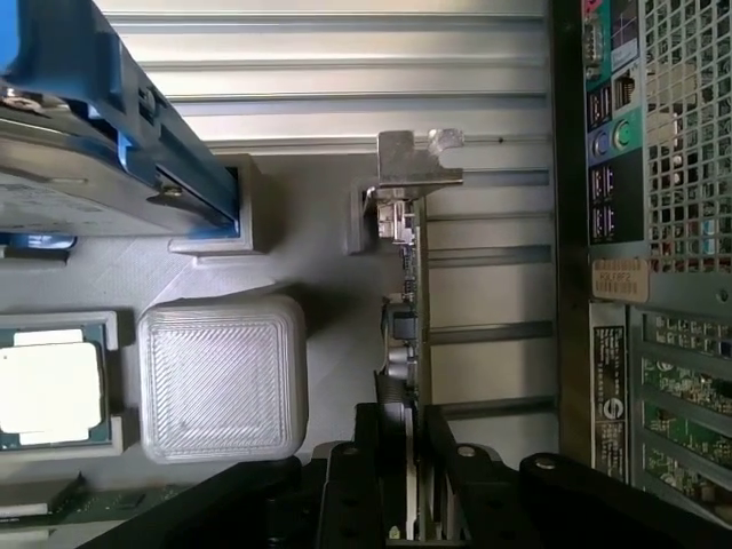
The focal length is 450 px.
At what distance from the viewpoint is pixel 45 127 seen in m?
0.076

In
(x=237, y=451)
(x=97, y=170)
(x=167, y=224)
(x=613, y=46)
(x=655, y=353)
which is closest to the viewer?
(x=237, y=451)

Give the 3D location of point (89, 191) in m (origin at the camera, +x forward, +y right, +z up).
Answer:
(0.115, -0.071, 0.023)

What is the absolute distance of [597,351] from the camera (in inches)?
8.58

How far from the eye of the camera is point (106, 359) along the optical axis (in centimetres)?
20.5

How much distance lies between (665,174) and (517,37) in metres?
0.110

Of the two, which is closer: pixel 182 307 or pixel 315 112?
pixel 182 307

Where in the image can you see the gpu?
[407, 286]

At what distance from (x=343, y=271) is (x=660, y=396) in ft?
0.544

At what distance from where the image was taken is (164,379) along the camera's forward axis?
7.6cm

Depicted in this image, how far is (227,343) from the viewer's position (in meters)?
0.076

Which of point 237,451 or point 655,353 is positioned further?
point 655,353

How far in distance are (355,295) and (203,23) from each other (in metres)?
0.154

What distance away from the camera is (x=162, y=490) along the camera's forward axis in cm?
20.9

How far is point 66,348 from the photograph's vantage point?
7.68 inches

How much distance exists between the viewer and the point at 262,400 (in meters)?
0.077

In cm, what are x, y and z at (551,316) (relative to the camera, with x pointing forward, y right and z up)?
(23.0, 9.6, -1.9)

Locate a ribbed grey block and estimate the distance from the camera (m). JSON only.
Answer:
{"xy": [223, 378], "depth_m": 0.076}

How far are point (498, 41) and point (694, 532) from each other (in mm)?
224
